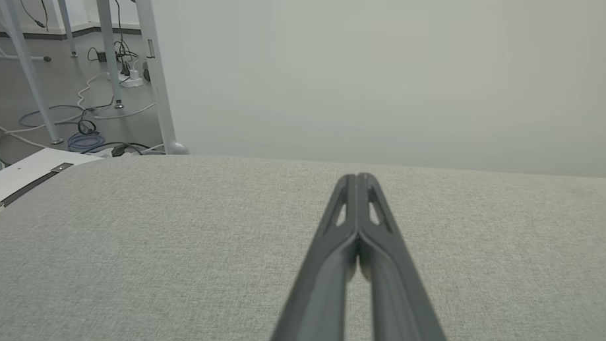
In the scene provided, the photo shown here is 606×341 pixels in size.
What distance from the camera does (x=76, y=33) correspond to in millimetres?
2407

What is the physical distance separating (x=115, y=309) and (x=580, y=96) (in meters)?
0.80

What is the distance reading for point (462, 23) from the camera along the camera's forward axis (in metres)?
0.53

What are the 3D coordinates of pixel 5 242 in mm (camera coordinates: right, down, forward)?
(-278, 67, 325)

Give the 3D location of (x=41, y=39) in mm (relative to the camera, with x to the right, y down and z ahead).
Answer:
(-1796, -907, 2347)

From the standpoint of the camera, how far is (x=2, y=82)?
70.57 inches

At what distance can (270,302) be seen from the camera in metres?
0.25

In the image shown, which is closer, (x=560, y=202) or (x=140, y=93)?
(x=560, y=202)

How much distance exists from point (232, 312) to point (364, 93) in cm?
48.8

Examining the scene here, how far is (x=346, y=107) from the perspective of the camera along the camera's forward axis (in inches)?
25.31

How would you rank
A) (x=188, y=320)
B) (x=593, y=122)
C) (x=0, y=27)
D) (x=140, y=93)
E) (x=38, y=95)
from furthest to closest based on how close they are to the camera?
(x=0, y=27)
(x=140, y=93)
(x=38, y=95)
(x=593, y=122)
(x=188, y=320)

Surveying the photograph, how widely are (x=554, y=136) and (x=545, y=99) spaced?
9.4cm

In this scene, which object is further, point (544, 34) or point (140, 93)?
point (140, 93)

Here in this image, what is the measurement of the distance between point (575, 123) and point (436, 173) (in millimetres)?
428

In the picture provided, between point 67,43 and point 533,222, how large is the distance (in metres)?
2.88

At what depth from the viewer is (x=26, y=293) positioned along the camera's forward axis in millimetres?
269

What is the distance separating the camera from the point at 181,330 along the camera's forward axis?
0.24 m

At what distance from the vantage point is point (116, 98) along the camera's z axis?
1528 millimetres

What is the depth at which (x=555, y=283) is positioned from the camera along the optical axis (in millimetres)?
255

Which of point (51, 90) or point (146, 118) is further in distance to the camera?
point (51, 90)

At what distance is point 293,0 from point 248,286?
1.575 feet

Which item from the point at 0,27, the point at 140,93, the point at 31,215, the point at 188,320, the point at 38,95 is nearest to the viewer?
the point at 188,320

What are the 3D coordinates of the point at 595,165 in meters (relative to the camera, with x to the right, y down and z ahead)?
(0.666, -0.010, 0.645)
